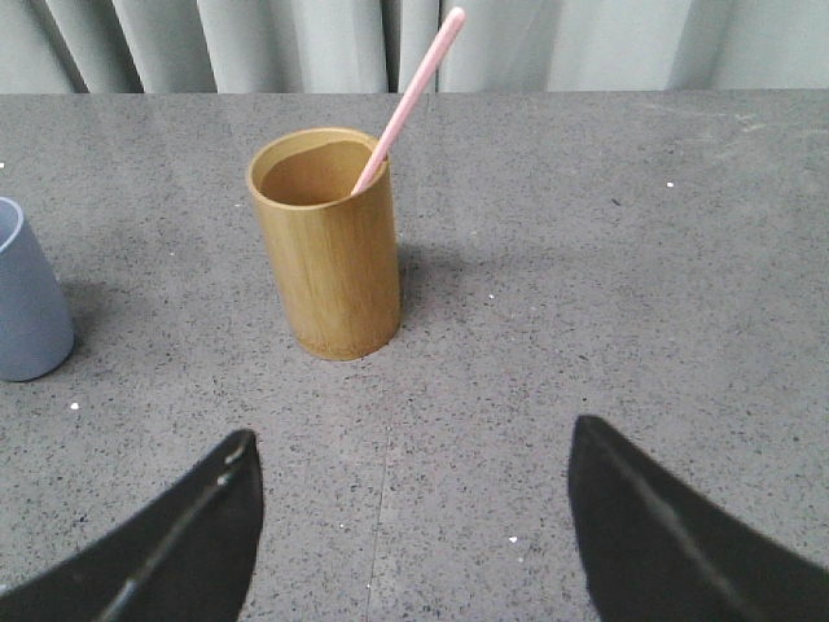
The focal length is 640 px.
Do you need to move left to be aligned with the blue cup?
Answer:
yes
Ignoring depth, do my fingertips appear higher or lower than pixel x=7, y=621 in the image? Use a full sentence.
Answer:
In the image, the fingertips appear higher than pixel x=7, y=621.
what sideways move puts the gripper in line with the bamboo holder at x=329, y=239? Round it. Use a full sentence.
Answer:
To line the gripper up with the bamboo holder, it needs to move 2 in left.
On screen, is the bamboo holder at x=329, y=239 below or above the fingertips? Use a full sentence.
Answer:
In the image, the bamboo holder at x=329, y=239 is above the fingertips.
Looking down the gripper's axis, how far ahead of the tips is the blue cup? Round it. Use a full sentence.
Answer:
Along where the gripper points, the separation between its tips and the blue cup is 11 in.
